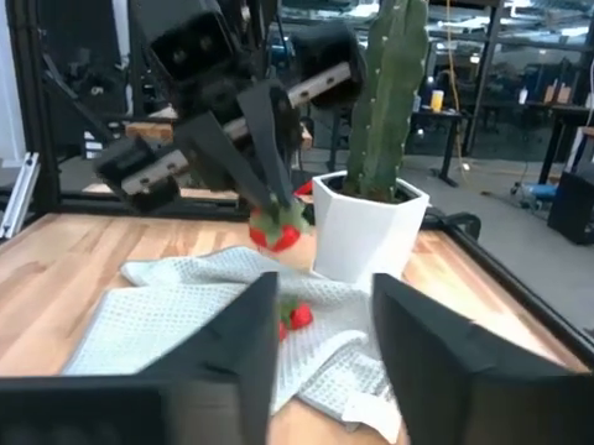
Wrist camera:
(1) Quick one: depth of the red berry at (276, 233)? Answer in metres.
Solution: 0.238 m or so.
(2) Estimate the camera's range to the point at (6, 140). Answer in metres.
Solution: Maybe 3.759 m.
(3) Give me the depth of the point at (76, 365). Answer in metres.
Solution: Maybe 0.363 m.
